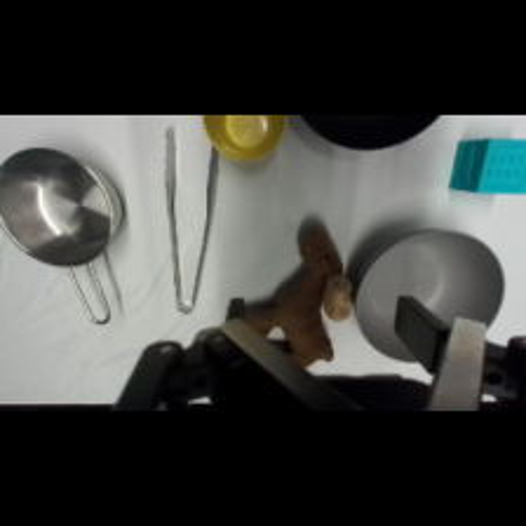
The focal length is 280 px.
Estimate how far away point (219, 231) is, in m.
0.38
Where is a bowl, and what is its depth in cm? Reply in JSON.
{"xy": [240, 137], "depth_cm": 33.5}
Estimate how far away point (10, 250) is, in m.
0.39
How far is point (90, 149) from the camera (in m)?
0.34
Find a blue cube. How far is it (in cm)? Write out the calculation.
Pixel: (480, 167)
Endpoints: (488, 142), (488, 193)
Span in pixels = 193 − 142 = 51 px
True span ≈ 5.3 cm
Depth = focal length × true span / span in pixels = 280 × 5.3 / 51 = 29.1 cm
